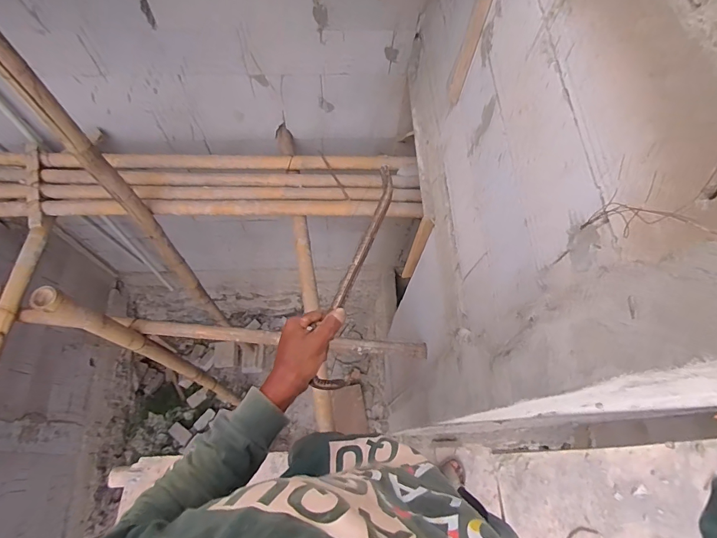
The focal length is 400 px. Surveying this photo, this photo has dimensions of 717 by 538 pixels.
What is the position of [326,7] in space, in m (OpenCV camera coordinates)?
(-0.120, -0.978, 1.515)

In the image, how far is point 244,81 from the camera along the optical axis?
1803 millimetres

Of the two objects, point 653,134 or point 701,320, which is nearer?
point 701,320

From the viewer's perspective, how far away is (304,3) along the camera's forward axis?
4.922ft

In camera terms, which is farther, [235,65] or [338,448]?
[235,65]

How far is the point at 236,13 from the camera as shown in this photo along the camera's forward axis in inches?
59.79

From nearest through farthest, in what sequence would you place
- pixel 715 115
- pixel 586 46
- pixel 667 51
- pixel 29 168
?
1. pixel 715 115
2. pixel 667 51
3. pixel 586 46
4. pixel 29 168

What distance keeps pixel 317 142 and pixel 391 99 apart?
0.470 metres

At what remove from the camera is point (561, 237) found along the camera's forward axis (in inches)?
25.59

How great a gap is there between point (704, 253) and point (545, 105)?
15.83 inches

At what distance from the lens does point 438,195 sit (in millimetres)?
1381

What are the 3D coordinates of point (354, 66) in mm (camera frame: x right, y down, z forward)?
(-19, -887, 1774)

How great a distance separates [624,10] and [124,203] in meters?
1.641

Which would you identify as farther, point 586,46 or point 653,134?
point 586,46

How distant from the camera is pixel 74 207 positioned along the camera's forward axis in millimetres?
1770

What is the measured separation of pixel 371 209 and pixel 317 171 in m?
0.336

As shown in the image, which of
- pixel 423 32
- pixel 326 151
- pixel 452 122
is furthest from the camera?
pixel 326 151

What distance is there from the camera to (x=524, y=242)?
78.3 cm

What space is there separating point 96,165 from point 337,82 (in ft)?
3.440

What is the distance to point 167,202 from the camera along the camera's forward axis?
1.813 metres

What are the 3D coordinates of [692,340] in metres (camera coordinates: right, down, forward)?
(0.337, 0.072, 0.409)

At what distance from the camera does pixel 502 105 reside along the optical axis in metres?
0.880

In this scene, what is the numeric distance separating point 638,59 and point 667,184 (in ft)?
0.542
